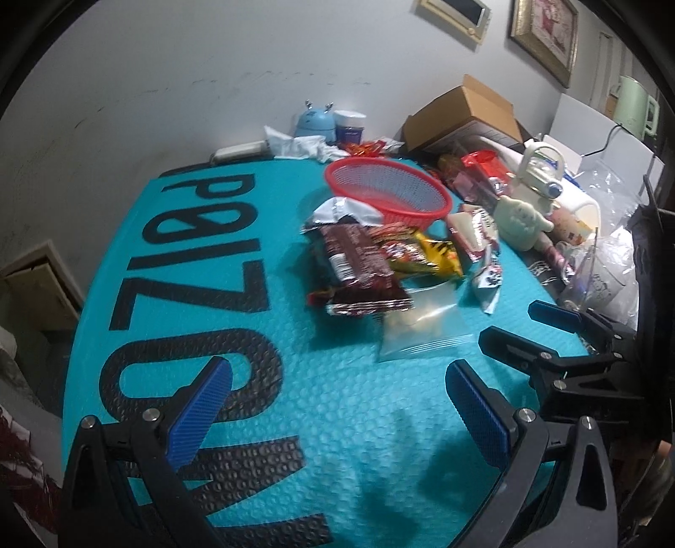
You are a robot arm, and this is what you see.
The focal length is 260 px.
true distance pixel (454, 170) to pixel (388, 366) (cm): 48
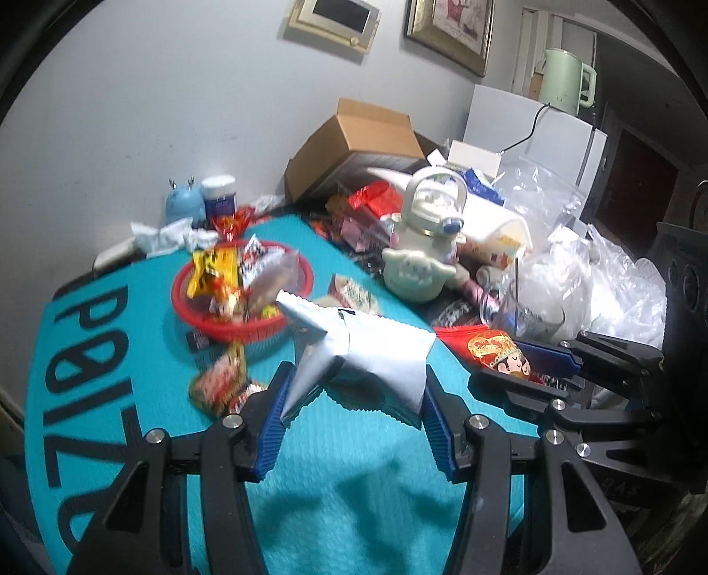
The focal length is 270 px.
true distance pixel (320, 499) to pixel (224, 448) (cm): 18
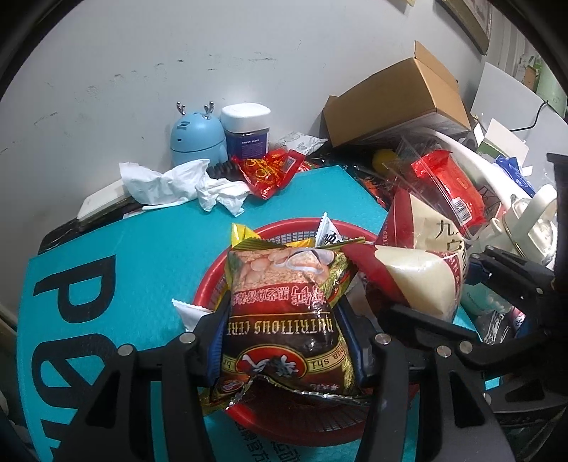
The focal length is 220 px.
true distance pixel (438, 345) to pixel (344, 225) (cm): 13
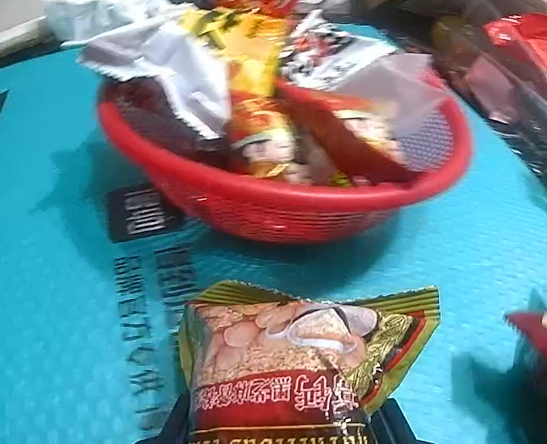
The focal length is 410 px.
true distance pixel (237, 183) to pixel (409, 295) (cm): 6
